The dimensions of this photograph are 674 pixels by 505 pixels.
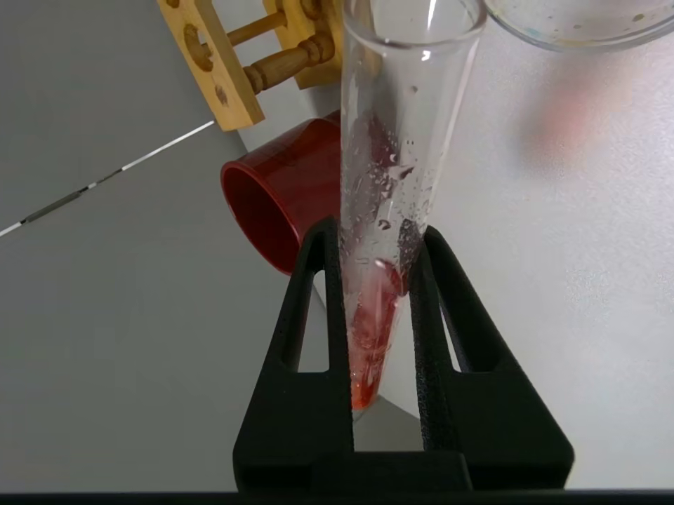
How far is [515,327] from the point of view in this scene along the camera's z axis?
0.999 feet

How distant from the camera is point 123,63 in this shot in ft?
1.25

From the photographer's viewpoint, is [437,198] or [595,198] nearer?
[595,198]

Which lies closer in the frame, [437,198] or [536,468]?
[536,468]

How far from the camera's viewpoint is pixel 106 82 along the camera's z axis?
0.37 meters

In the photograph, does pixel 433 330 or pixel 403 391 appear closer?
pixel 433 330

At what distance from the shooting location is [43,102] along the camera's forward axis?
1.155 ft

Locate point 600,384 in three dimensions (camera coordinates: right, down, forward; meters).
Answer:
(0.161, 0.080, 0.275)

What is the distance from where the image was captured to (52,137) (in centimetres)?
36.0

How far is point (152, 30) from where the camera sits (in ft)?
1.27

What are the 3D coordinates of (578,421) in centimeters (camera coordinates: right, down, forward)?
(16.7, 11.7, 31.3)

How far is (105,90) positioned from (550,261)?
1.197ft

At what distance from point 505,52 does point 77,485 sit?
0.49 metres

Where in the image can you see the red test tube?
[392, 182]

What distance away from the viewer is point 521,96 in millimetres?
204

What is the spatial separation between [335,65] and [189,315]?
296 mm

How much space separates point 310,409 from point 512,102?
0.18 metres

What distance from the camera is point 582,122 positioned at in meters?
0.19
